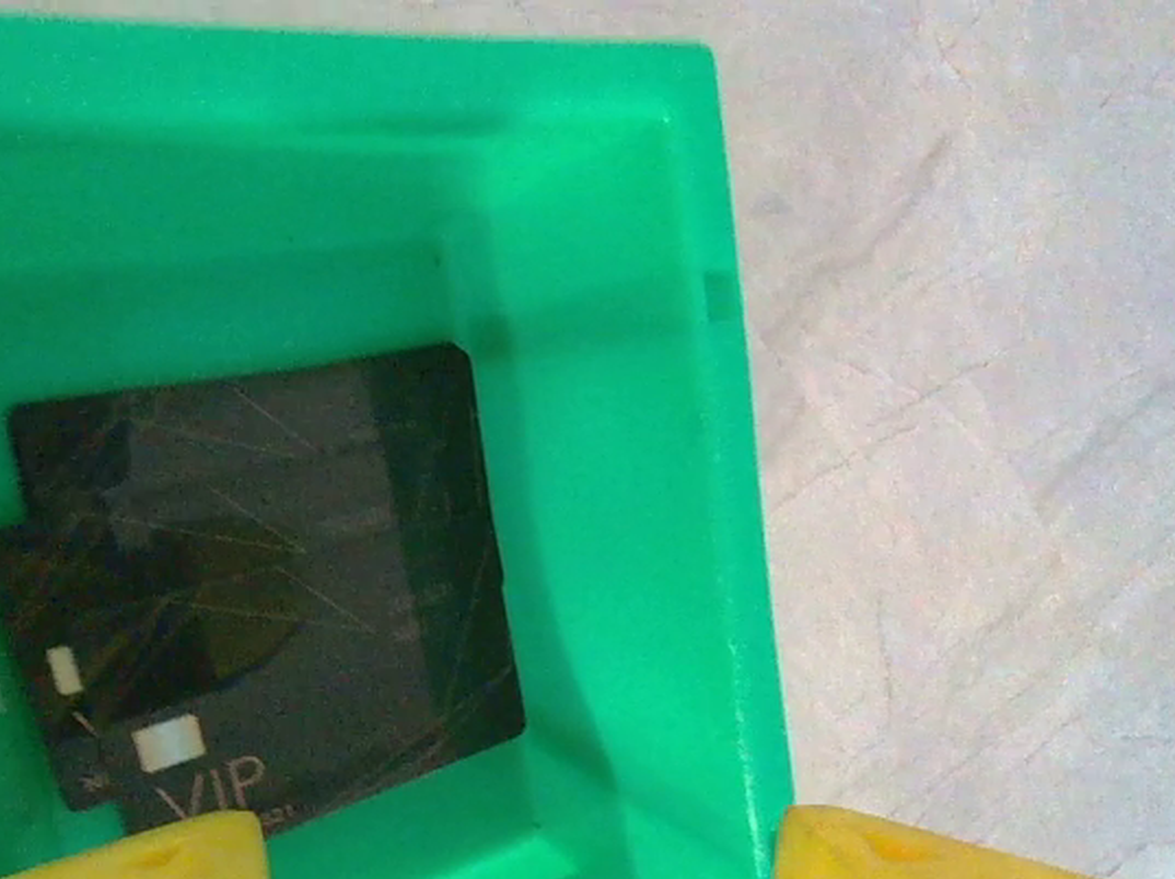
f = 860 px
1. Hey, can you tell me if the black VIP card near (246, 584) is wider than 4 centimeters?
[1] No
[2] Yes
2
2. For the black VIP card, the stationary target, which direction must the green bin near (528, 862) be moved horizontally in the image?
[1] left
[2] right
1
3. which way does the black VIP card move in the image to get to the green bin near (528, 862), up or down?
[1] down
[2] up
1
